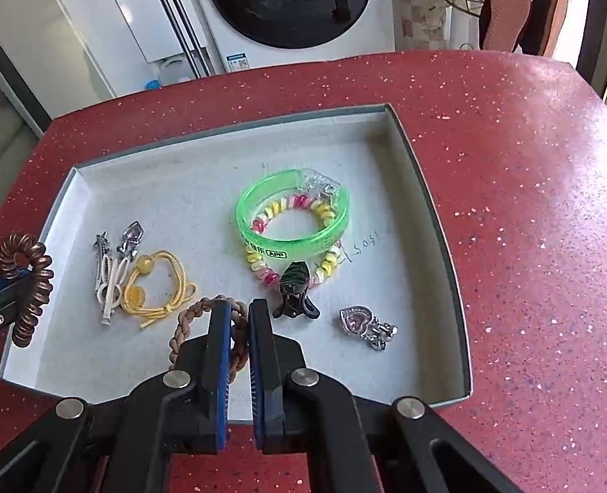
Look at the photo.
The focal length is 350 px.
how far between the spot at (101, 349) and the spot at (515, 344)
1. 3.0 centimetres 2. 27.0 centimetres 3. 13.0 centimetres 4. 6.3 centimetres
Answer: 2
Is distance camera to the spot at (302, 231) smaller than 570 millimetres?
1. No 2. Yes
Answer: 2
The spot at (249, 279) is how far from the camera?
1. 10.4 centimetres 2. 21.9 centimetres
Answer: 2
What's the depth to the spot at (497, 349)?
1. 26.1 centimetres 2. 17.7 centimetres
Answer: 2
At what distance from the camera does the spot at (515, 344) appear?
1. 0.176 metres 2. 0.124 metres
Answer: 1
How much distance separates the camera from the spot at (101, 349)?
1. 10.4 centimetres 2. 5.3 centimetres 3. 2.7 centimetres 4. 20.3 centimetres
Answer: 4
